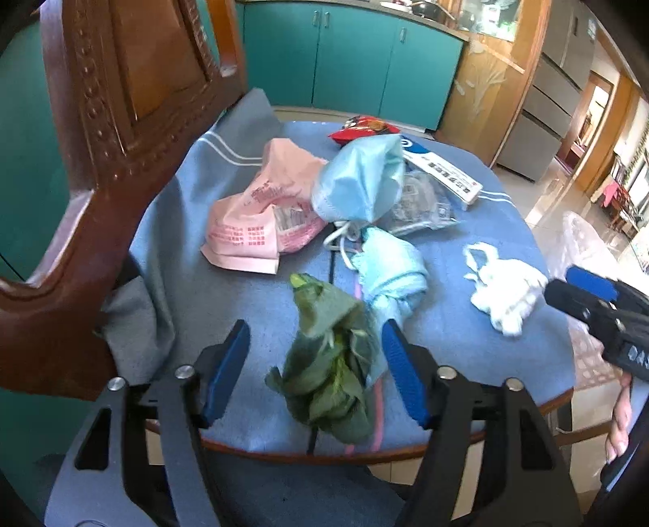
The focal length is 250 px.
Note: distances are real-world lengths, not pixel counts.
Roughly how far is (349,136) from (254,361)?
0.27 meters

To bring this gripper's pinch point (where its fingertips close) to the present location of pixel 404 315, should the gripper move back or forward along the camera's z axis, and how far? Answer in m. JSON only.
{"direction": "forward", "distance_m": 0.020}

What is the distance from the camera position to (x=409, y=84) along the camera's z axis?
3.780 ft

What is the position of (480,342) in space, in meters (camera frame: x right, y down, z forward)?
(0.127, 0.062, 0.152)

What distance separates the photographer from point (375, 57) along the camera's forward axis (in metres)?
1.04

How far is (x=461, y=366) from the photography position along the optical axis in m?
0.14

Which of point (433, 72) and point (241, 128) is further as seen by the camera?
point (433, 72)

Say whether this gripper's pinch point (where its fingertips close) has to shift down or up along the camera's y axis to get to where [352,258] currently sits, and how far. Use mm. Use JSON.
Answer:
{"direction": "up", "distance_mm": 37}

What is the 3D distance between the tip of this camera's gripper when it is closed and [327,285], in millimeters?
23

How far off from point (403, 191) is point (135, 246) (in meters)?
0.22

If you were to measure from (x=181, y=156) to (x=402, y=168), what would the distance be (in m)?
0.17

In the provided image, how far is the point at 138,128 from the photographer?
11.2cm

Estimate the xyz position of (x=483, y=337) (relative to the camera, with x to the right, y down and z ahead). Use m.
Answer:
(0.132, 0.059, 0.155)

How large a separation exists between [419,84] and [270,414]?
66.34 inches

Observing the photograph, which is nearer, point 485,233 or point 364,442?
point 364,442

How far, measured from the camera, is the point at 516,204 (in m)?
1.12

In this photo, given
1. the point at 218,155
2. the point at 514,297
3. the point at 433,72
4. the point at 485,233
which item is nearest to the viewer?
the point at 514,297

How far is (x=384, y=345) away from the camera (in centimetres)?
11.0

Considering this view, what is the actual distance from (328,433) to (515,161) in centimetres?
206.2

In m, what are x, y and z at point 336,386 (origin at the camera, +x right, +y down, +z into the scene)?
(0.010, 0.059, 0.106)

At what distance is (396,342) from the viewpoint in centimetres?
9.6

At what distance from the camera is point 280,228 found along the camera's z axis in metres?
0.17

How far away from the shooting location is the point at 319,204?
0.575ft

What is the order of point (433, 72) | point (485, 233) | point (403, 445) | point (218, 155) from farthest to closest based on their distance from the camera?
point (433, 72) → point (218, 155) → point (485, 233) → point (403, 445)

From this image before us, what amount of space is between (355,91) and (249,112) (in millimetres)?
1308

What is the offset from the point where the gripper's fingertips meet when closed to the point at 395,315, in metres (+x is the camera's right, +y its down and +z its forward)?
(0.049, -0.002, 0.011)

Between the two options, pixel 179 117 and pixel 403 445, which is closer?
pixel 403 445
